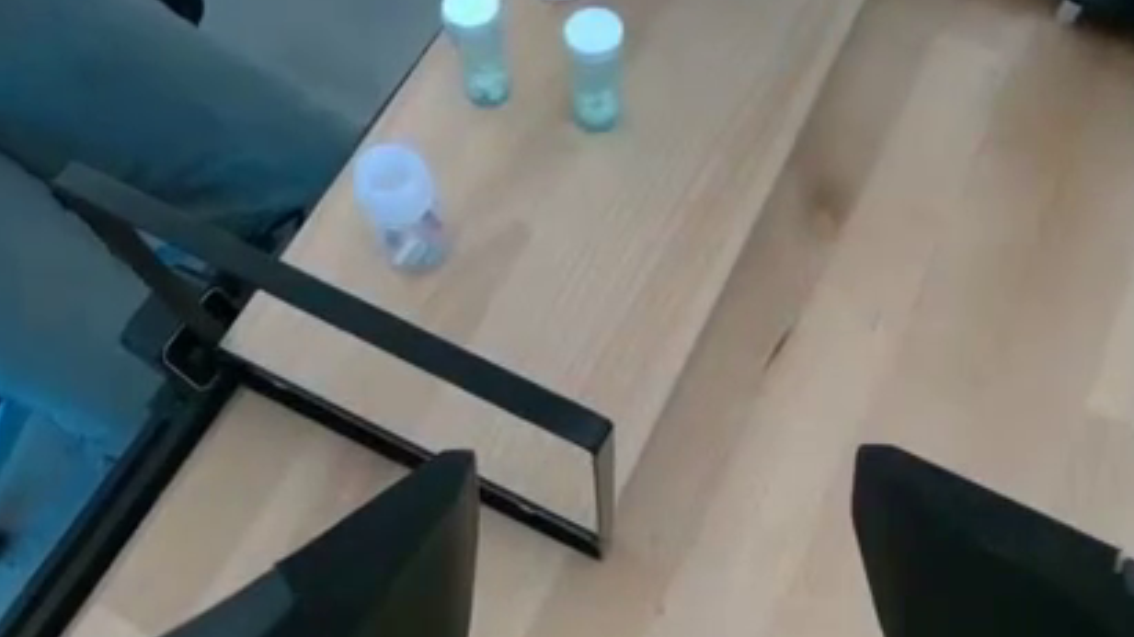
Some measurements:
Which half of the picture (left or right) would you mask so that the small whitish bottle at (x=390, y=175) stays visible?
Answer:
right
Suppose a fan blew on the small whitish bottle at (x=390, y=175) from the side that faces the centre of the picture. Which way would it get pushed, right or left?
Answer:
left
